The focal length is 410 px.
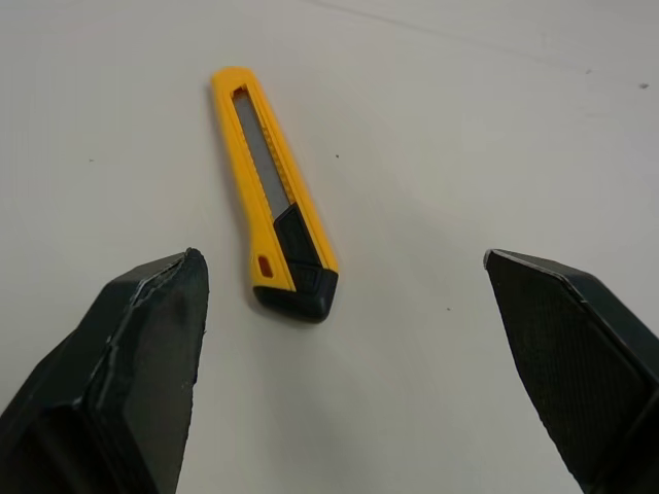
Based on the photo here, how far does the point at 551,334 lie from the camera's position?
74 millimetres

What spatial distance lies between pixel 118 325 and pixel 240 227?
0.13 meters

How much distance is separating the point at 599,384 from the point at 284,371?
11.1 centimetres

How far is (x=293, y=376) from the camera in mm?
151

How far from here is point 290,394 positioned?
14.7cm

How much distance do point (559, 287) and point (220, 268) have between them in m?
0.14

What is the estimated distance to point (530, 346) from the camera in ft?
0.27

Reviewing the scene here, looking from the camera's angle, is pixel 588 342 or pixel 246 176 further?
pixel 246 176

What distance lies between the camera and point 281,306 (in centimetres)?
16.6

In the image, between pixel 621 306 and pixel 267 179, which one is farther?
pixel 267 179

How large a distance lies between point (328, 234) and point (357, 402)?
7.4cm

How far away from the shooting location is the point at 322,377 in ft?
0.50

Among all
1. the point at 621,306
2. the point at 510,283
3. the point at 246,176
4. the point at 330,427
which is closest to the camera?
the point at 621,306

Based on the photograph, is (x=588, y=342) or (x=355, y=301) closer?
(x=588, y=342)

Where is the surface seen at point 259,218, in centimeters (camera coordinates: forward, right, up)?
(18.3, -3.2, 1.3)

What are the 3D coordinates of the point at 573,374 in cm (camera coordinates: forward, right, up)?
(6.8, 4.1, -2.2)

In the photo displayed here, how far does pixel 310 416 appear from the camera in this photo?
0.463ft

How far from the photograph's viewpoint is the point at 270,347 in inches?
6.21

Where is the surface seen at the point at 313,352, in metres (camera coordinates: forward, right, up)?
(0.157, -0.006, -0.041)

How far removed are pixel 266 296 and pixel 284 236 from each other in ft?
0.09

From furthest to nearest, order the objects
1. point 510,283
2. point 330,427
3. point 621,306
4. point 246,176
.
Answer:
1. point 246,176
2. point 330,427
3. point 510,283
4. point 621,306

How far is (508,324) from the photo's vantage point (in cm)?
9.2

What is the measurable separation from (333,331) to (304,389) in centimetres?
2.5
